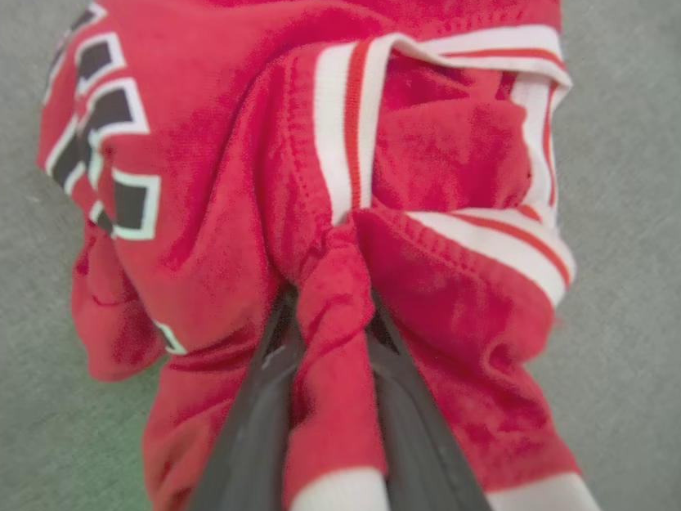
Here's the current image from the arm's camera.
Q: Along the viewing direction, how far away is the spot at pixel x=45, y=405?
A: 12.5 cm
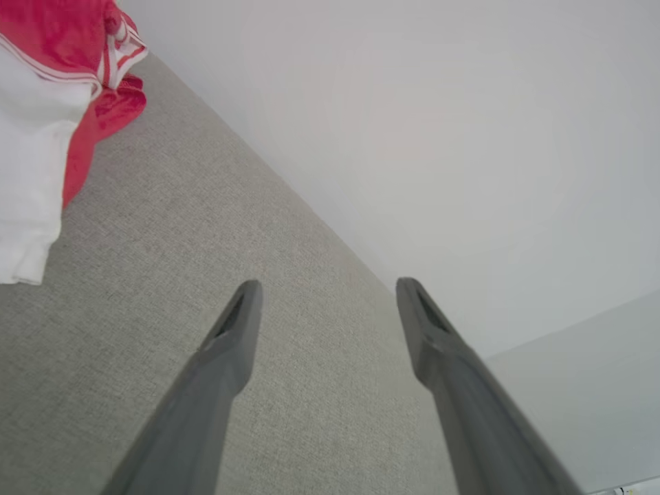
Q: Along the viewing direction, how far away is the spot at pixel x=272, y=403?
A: 22.6 cm
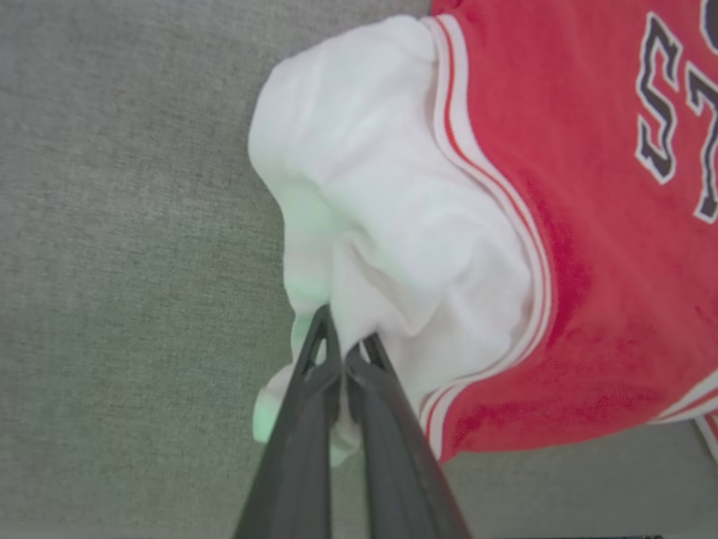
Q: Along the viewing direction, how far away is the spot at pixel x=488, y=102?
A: 12.8 cm
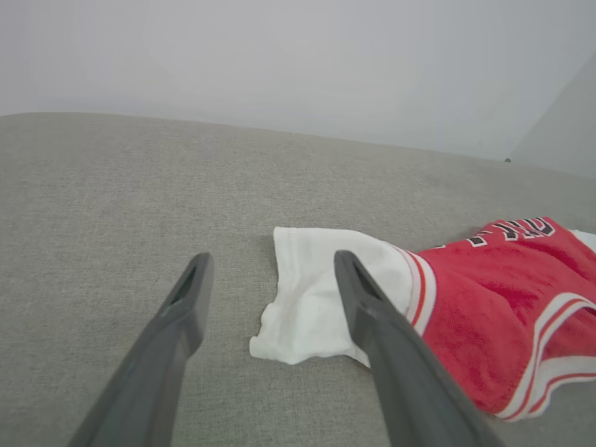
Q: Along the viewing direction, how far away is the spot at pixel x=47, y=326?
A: 18.0 cm
